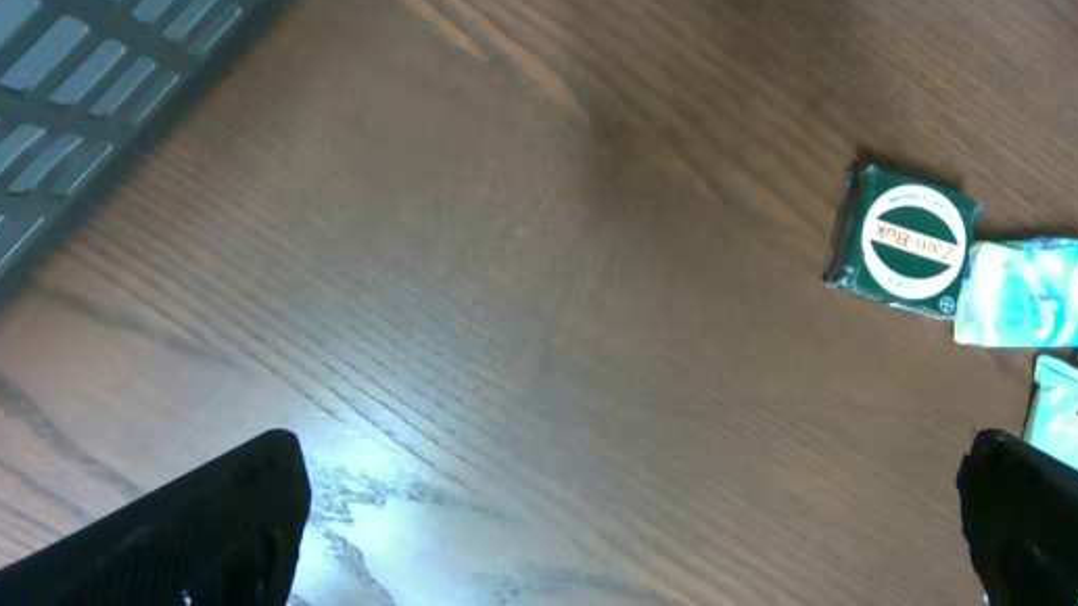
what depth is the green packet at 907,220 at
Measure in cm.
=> 33.1 centimetres
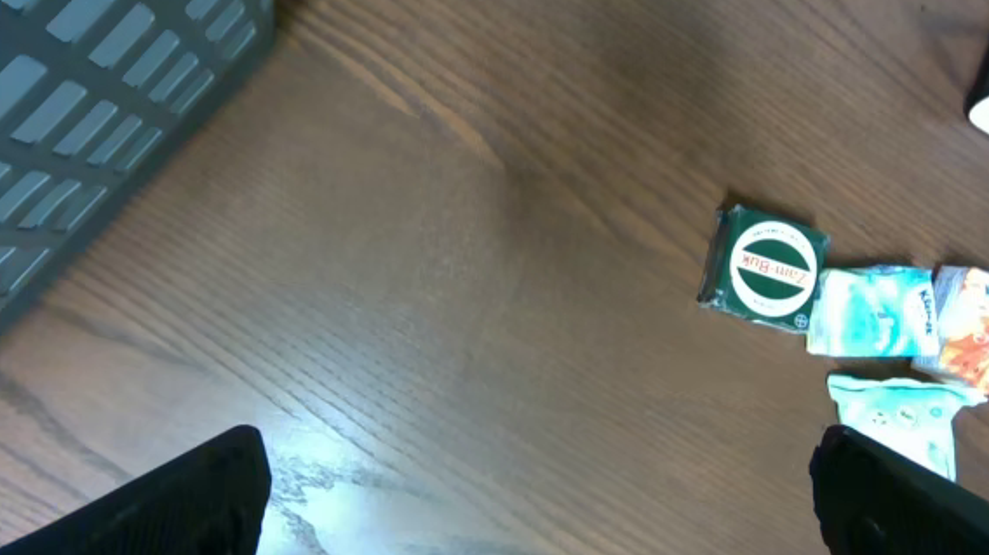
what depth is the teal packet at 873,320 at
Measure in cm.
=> 33.2 centimetres
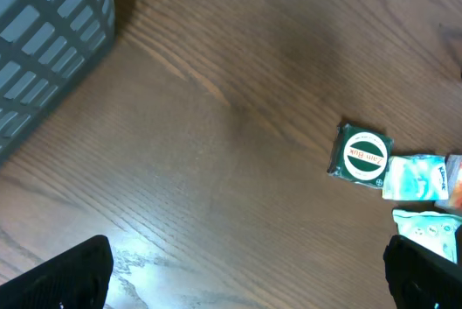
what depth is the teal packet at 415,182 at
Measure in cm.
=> 33.2 centimetres
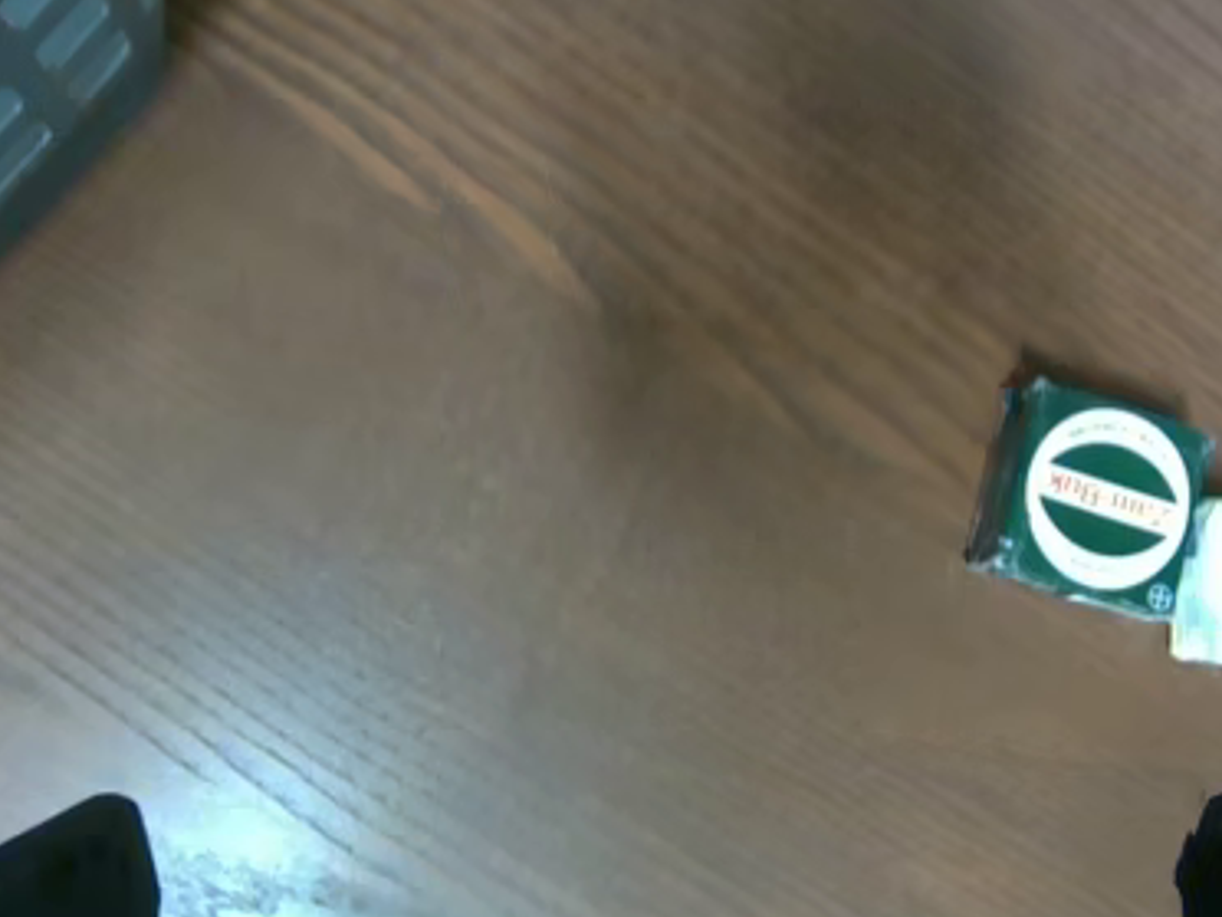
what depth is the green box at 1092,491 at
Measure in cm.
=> 33.0 centimetres
